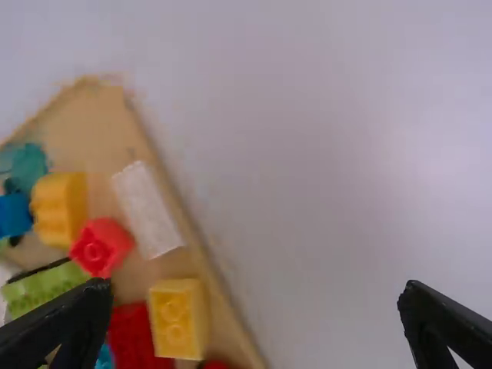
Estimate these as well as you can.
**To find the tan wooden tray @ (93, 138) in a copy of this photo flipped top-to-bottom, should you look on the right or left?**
Left

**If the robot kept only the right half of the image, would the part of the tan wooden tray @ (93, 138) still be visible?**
No

